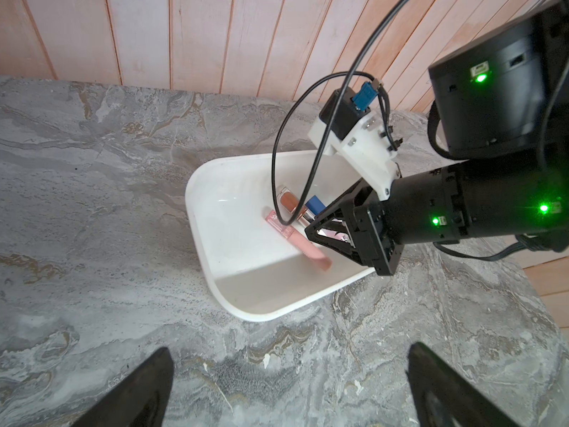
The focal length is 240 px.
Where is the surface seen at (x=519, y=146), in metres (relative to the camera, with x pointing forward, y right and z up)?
(0.119, 0.120, 0.032)

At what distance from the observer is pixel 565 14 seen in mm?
103

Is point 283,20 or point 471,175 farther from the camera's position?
point 283,20

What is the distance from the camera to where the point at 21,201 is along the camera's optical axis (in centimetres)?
23.6

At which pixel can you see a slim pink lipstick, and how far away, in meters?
(288,235), 0.294 meters

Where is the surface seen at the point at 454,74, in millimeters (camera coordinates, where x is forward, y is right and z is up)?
(125, 90, 68)

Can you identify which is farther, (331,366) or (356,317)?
(356,317)

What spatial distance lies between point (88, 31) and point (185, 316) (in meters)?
0.328

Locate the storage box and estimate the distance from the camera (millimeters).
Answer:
[192, 206], 227 millimeters

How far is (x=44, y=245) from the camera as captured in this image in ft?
0.744

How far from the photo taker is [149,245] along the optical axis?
25.9 centimetres

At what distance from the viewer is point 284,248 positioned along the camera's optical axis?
31.4 cm

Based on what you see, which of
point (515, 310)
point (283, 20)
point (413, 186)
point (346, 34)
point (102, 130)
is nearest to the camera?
point (413, 186)

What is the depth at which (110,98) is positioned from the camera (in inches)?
12.60

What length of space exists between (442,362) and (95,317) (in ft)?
0.871

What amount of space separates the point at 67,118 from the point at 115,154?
6.5 cm

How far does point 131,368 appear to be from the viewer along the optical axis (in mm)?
210

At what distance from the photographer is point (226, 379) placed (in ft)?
0.759

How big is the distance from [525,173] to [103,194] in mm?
359
